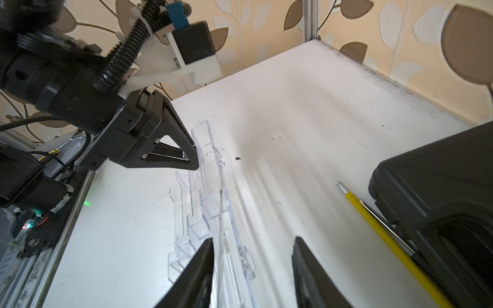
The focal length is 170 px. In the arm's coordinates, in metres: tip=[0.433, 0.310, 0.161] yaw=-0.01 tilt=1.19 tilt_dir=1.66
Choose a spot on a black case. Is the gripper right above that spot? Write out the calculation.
Black case: at (430, 188)
Spot straight below the gripper: (279, 283)
Gap right in the image ≈ 0.158 m
Gap up in the image ≈ 0.061 m
Image right, in the arm's axes = (cos(yaw), sin(yaw)) = (cos(-0.01), sin(-0.01)) = (1.000, -0.010)
Image up, in the arm's axes = (-sin(yaw), cos(yaw)) = (0.010, 1.000)
Move = gap right * image right + gap up * image up = 0.158 * (1.000, -0.010) + 0.061 * (0.010, 1.000) = (0.159, 0.059) m
Target = tip + move = (0.433, 0.310) + (0.159, 0.059) = (0.592, 0.369) m
Length of the move = sqrt(0.159^2 + 0.059^2) = 0.170 m
Lined up (within 0.02 m)? 0.170 >= 0.02, so no
